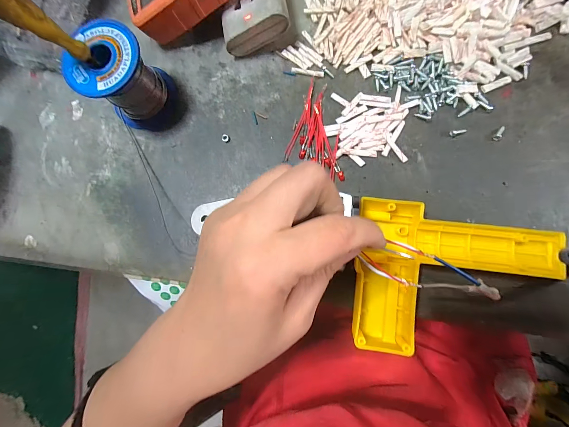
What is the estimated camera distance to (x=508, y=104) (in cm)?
23.2

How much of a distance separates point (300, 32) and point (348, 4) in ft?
0.165

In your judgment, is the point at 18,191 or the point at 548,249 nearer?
the point at 548,249

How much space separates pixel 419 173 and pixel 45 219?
1.192 ft

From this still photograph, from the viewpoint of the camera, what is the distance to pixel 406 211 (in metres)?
0.217

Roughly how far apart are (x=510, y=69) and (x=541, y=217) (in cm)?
13.1

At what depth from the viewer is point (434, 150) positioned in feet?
0.771

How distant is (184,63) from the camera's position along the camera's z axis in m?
0.267

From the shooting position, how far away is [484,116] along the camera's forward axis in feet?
0.762

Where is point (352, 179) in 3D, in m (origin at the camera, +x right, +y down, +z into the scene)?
(0.062, -0.031, 0.240)

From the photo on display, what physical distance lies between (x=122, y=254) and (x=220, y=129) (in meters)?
0.153

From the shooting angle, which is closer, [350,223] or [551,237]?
[350,223]

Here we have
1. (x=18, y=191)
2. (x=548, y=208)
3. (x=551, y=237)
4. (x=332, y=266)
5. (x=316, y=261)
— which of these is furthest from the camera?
(x=18, y=191)

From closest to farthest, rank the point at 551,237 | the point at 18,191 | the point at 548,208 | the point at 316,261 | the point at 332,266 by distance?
1. the point at 316,261
2. the point at 332,266
3. the point at 551,237
4. the point at 548,208
5. the point at 18,191

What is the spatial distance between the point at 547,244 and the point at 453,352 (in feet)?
0.651

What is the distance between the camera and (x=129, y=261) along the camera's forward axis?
0.254 meters

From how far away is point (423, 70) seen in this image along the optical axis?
0.783 feet

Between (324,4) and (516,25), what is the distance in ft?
0.560

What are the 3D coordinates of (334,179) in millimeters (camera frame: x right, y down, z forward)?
(46, -31, 240)

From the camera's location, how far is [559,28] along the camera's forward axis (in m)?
0.231

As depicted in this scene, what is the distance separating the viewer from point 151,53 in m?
0.272

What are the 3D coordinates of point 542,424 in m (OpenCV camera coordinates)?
(0.705, 0.575, 0.718)

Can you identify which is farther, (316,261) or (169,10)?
(169,10)
